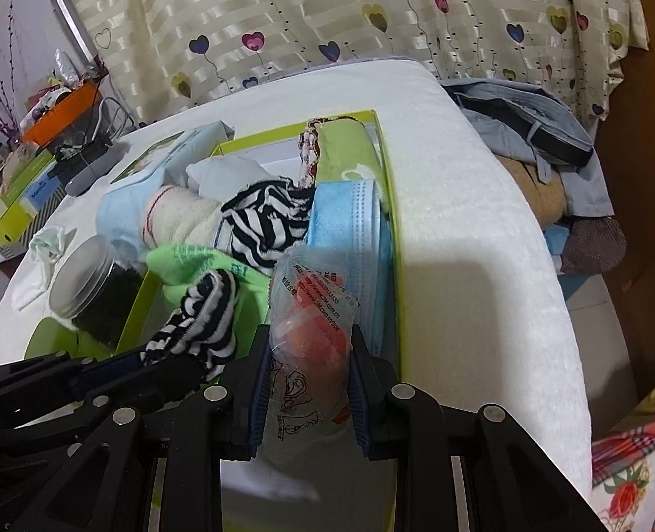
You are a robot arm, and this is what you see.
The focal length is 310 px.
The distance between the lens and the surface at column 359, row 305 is 123mm.
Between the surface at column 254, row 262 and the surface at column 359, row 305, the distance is 54mm.
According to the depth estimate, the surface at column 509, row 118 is 438mm from the camera.
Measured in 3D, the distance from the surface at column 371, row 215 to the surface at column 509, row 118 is 507mm.
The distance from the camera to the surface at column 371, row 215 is 129mm.
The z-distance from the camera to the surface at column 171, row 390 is 109mm.
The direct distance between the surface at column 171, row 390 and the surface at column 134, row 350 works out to 29mm.
